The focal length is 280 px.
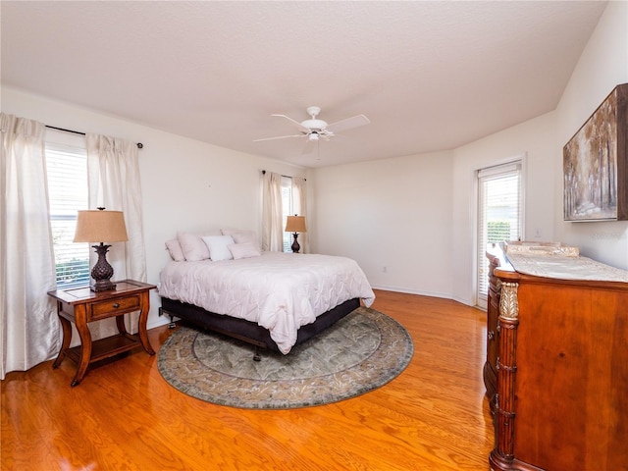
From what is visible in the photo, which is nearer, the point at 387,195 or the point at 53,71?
the point at 53,71

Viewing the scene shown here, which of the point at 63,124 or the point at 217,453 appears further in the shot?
the point at 63,124

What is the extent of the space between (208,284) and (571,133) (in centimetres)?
355

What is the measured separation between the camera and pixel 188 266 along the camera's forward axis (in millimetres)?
3191

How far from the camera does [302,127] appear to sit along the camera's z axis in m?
2.72

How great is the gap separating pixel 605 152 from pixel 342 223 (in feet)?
14.5

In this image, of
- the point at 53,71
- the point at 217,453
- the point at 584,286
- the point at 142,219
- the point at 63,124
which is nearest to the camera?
the point at 584,286

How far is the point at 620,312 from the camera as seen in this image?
44.0 inches

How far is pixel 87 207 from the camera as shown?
2.90m

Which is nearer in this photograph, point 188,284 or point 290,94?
point 290,94

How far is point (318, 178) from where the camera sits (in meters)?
6.07

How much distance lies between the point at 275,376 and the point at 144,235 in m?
2.38

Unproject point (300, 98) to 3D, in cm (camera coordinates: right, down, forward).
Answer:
(-12, -128, 259)

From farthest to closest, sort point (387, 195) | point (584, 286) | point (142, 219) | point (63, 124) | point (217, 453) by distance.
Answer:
point (387, 195) → point (142, 219) → point (63, 124) → point (217, 453) → point (584, 286)

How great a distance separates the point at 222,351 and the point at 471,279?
3.60 meters

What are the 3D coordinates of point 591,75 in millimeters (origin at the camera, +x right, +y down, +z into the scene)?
(1830, -1059, 1824)

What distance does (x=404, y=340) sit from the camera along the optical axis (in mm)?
3000

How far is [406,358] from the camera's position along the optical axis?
8.61 ft

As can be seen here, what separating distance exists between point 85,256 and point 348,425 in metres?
3.03

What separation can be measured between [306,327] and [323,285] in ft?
1.45

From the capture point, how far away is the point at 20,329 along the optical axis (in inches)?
94.7

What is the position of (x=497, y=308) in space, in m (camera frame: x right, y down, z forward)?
(1.13, 0.45, 1.70)

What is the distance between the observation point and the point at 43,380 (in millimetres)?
2277
